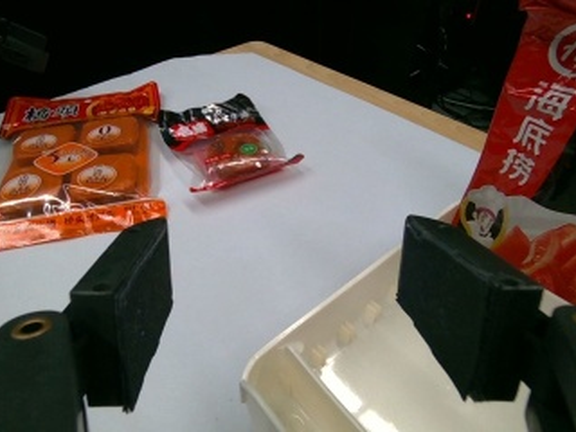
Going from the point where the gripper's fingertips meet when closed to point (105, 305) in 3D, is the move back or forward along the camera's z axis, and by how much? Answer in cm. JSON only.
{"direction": "back", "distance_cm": 5.0}

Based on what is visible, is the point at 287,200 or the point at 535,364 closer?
the point at 535,364

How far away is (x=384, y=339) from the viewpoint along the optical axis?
0.26 m

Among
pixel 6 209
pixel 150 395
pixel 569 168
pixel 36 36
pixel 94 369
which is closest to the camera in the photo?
pixel 94 369

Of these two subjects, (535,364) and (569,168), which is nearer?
(535,364)

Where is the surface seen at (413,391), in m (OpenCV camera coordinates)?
(0.074, 0.105, 0.239)

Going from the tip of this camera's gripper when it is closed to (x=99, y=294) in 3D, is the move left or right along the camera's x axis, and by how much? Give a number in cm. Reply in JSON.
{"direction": "left", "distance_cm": 3.0}

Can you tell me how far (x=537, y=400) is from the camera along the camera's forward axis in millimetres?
69

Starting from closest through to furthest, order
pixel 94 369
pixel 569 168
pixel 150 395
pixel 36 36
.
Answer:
pixel 94 369 < pixel 569 168 < pixel 150 395 < pixel 36 36

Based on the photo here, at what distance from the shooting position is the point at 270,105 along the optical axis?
0.50 metres

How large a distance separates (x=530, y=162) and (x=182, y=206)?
265mm

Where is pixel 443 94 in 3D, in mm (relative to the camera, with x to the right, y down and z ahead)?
(733, -578, 1923)

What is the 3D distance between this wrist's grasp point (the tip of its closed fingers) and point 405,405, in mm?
174

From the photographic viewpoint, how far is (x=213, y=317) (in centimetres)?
27.3

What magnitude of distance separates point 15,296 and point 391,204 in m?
0.32

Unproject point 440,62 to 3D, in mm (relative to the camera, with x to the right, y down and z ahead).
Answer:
(674, -688, 1806)

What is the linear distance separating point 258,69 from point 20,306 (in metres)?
0.45

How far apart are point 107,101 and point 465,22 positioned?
1.86 m

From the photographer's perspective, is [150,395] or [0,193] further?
[0,193]

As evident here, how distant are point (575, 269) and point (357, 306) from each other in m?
0.11

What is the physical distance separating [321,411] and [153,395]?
0.11 metres

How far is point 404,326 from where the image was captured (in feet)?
0.89

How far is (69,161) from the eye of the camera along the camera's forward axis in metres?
0.37

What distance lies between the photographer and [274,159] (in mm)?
386

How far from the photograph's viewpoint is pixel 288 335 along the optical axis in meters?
0.21

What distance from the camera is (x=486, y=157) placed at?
9.79 inches

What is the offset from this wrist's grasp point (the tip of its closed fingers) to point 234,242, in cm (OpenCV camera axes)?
(-4.4, 1.5, 21.3)
